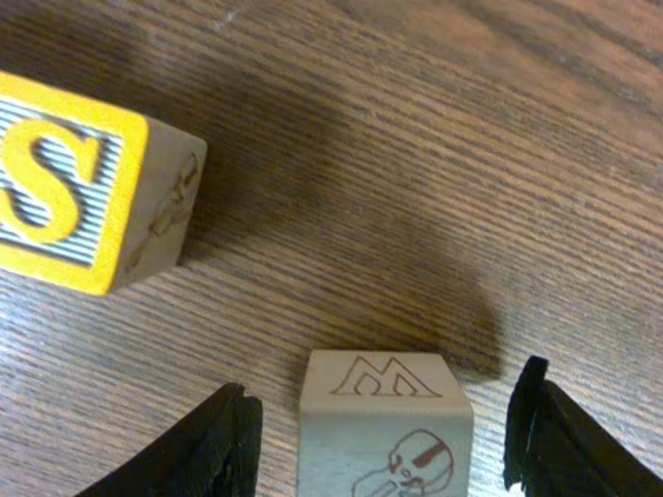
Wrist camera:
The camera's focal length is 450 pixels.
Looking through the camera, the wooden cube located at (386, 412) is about 0.078 m away.
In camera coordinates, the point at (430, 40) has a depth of 0.100 m.
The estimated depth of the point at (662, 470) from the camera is 0.108 m.
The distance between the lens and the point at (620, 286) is 0.104 m.
